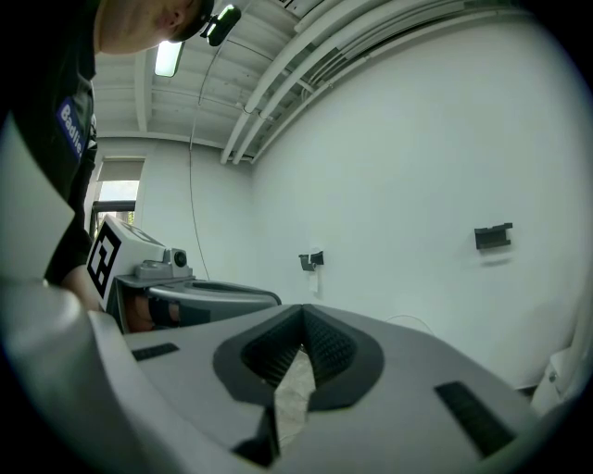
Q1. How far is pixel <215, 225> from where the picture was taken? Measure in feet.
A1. Roughly 5.5 ft

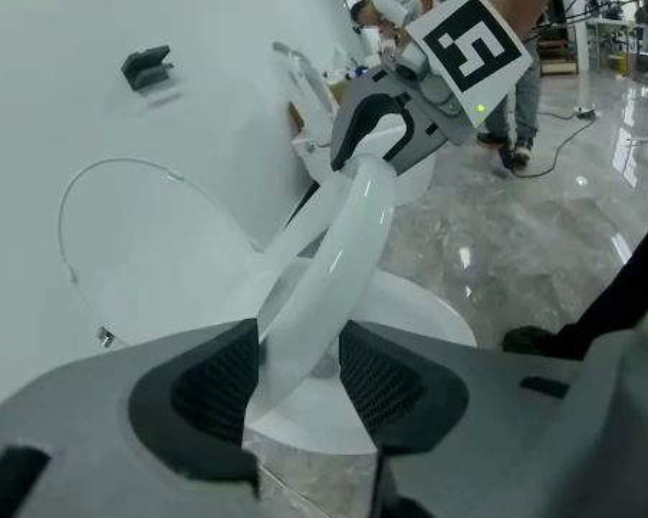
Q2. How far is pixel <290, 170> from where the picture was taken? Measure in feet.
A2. Roughly 4.2 ft

